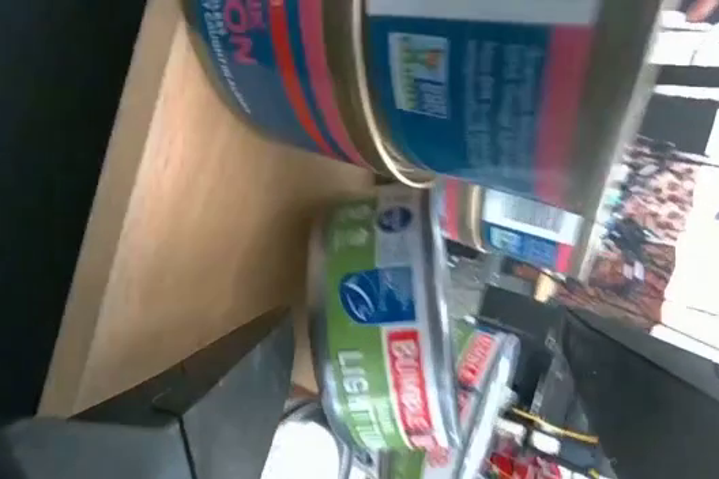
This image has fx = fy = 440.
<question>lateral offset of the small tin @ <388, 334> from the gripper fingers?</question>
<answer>It's 10 mm left.</answer>
